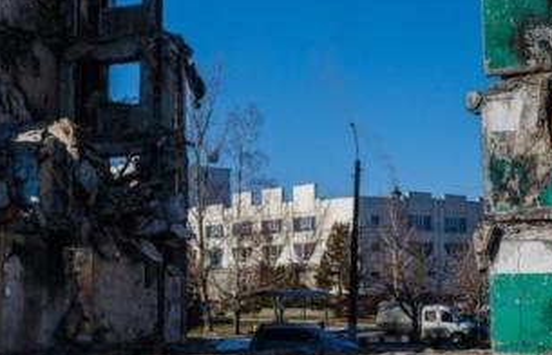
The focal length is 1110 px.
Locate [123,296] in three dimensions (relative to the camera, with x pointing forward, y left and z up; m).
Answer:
(26.42, 3.62, -2.84)

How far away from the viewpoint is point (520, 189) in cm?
2309

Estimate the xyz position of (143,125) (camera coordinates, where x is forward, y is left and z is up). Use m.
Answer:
(31.07, 3.70, 1.45)

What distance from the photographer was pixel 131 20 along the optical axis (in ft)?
106

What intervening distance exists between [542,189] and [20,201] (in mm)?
10688

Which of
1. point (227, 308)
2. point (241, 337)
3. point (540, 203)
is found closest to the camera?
point (540, 203)

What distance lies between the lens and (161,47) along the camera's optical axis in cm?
3152

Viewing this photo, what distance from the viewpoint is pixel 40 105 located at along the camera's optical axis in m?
31.6

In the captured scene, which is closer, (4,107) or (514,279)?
(514,279)

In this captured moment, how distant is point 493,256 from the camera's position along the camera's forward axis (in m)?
23.3

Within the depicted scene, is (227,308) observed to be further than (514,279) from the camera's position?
Yes

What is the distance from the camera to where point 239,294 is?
160 ft

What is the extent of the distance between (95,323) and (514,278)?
9138 mm

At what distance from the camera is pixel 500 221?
75.9ft

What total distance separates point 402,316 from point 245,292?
29.3ft

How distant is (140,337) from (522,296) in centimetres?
924

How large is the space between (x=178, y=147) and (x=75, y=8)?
18.6 feet

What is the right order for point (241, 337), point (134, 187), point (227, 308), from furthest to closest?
point (227, 308) → point (241, 337) → point (134, 187)

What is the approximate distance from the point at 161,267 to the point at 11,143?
17.6ft

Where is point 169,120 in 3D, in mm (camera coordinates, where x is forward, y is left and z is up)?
(31030, 2980, 1592)

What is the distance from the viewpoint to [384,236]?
58375 mm

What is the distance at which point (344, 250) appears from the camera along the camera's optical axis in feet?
213

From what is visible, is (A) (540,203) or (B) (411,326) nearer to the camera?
(A) (540,203)
